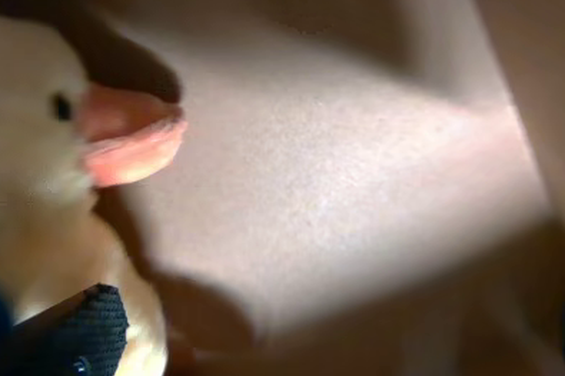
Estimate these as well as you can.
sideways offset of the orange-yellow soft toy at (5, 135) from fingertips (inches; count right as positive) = -2.3
